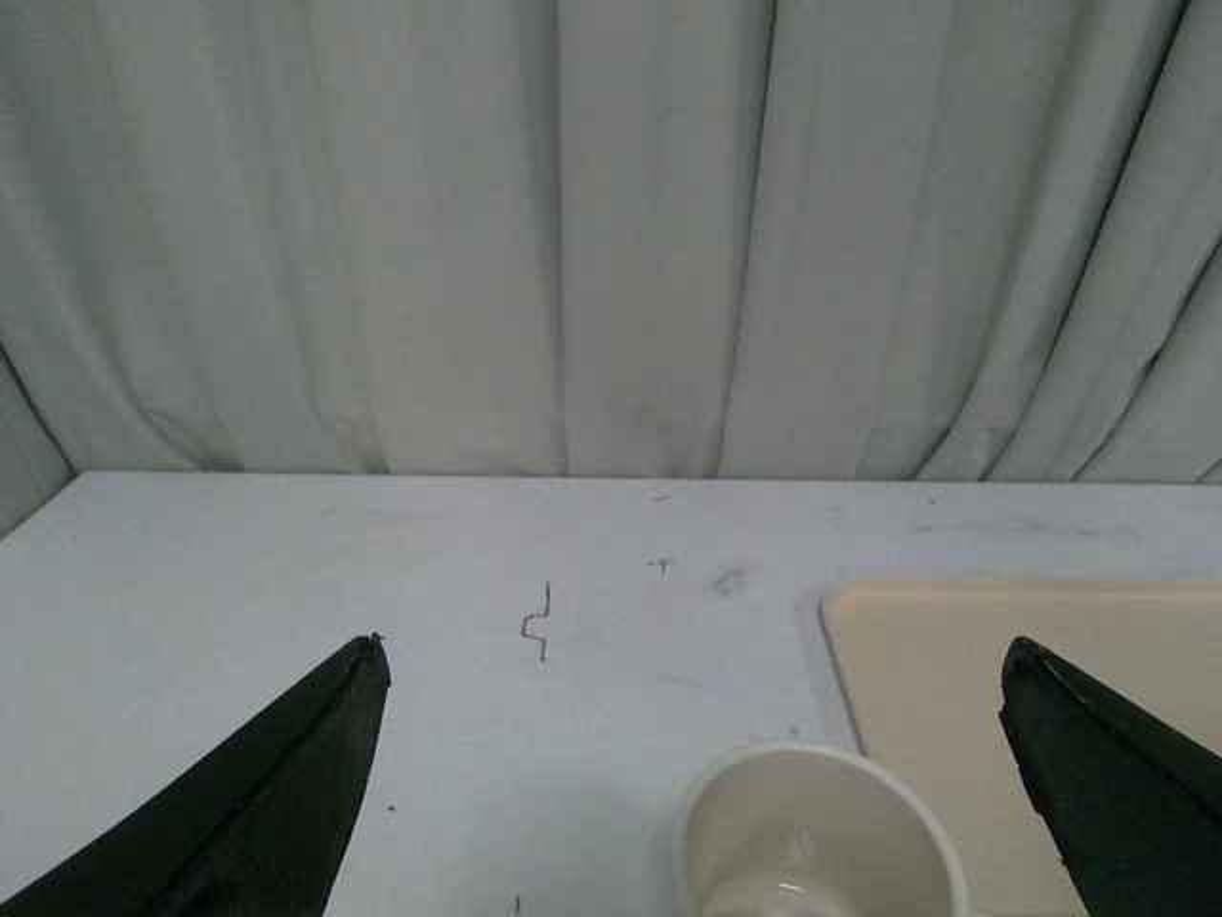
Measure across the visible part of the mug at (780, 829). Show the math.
Physical size ≈ 9.3 cm
Edges: (678, 829), (942, 829)
Apparent size = 942 - 678 = 264 px
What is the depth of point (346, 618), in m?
0.47
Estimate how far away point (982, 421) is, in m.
0.56
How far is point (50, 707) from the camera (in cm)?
40.7
